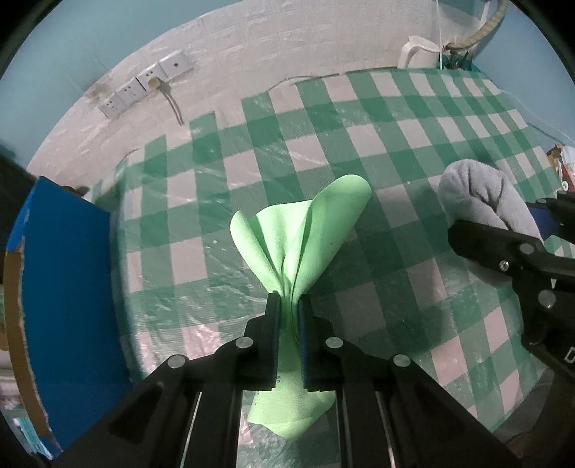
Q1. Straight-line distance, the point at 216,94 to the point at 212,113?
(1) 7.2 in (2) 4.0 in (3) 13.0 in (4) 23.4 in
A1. (4) 23.4 in

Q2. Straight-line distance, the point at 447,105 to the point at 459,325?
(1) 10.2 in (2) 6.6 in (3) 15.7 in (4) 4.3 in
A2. (1) 10.2 in

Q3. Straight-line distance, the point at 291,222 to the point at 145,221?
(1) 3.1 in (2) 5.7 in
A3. (2) 5.7 in

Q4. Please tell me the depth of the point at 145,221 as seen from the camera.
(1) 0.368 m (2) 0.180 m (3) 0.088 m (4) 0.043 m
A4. (2) 0.180 m

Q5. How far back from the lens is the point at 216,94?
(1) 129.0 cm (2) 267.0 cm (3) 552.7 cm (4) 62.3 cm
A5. (4) 62.3 cm

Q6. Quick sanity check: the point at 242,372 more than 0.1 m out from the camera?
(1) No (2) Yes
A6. (1) No

